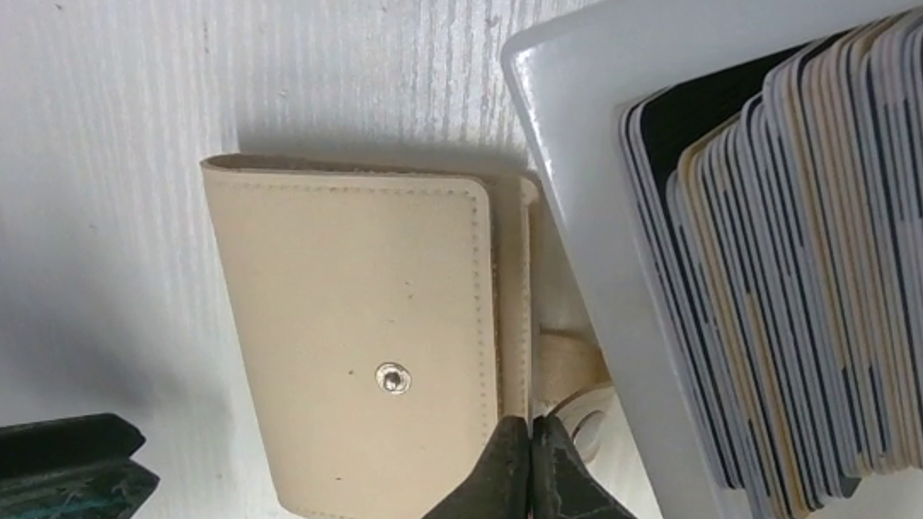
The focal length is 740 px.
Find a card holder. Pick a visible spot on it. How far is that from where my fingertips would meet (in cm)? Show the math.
Where the fingertips would meet: pixel (529, 429), depth ≈ 15.0 cm
Card holder: pixel (373, 257), depth ≈ 16.9 cm
Ahead = object depth - fingertip depth = 16.9 - 15.0 = 1.9 cm
Right of the fingertips ≈ -3.6 cm
Down from the fingertips ≈ -3.7 cm
Total distance = √(ahead² + right² + down²) = √(1.9² + (-3.6)² + (-3.7)²) = 5.5 cm
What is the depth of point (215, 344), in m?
0.214
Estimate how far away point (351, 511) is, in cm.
21.0
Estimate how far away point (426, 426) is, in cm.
18.8
